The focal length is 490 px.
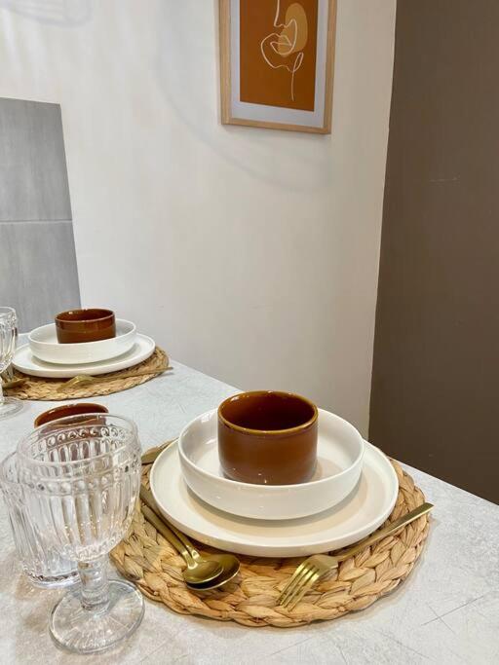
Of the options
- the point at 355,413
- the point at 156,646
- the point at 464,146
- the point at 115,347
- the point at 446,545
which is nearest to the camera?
the point at 156,646

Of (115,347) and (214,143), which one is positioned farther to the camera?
(214,143)

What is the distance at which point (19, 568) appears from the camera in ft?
1.50

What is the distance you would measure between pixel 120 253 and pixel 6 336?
59 cm

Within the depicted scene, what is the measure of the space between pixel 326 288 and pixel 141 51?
0.99 m

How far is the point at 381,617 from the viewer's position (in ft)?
1.28

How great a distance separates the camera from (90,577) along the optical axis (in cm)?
41

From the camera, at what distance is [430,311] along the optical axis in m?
1.81

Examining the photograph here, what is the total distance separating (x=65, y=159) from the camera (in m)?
1.21

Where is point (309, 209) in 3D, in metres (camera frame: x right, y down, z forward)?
(0.21, -0.43, 1.72)

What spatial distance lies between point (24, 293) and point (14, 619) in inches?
36.9

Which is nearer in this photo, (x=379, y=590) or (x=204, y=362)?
(x=379, y=590)

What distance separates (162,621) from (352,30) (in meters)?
1.82

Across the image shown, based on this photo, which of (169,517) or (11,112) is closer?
(169,517)

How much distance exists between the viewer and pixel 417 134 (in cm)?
175

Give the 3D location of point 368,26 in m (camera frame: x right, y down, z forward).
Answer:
(0.41, -1.05, 1.69)

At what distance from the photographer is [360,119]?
1.76 metres

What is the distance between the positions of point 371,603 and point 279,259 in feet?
4.50

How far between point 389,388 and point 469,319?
48 cm

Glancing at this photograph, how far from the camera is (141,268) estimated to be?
1398 millimetres

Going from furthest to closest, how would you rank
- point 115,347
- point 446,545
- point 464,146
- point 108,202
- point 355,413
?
1. point 355,413
2. point 464,146
3. point 108,202
4. point 115,347
5. point 446,545

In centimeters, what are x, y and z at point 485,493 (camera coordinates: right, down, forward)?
(82, 56, 171)

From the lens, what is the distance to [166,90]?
1.33m
